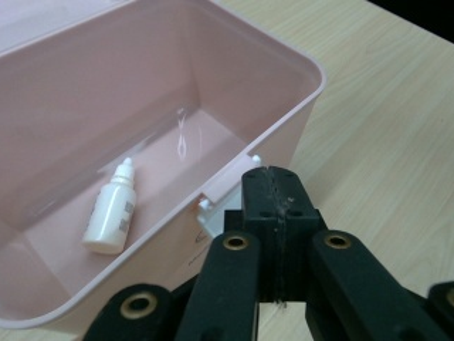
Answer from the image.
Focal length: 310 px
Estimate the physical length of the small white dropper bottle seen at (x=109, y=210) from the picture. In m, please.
0.08
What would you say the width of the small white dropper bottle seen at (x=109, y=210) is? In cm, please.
3
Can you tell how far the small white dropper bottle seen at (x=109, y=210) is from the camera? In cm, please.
24
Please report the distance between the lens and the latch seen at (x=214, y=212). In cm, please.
14
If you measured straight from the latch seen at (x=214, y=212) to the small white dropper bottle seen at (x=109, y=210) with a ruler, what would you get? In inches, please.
5
